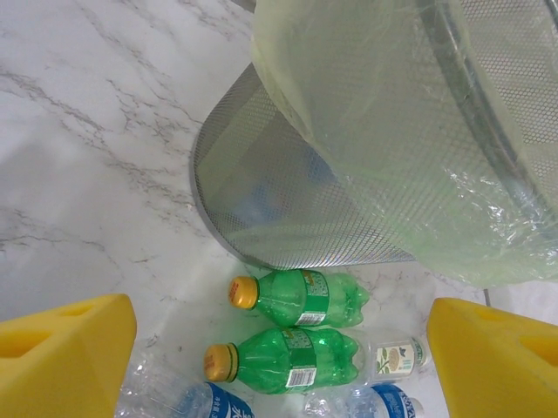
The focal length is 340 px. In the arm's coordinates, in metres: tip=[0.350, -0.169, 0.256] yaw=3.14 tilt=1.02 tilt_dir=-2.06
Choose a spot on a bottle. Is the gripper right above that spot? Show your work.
Bottle: pixel (301, 298)
Going straight down, the gripper lands at: (103, 319)
Error right in the image ≈ 0.162 m
Error up in the image ≈ 0.023 m
Image right, in the arm's axes = (cos(yaw), sin(yaw)) = (cos(3.14), sin(3.14)) = (-1.000, 0.002)
Image up, in the arm's axes = (-sin(yaw), cos(yaw)) = (-0.002, -1.000)
Move = error right × image right + error up × image up = 0.162 × (-1.000, 0.002) + 0.023 × (-0.002, -1.000) = (-0.162, -0.023) m
Goal = tip + move = (0.350, -0.169) + (-0.162, -0.023) = (0.188, -0.192) m
Distance to move = √((-0.162)² + (-0.023)²) = 0.164 m
Lined up (within 0.02 m)? 0.164 ≥ 0.02, so no
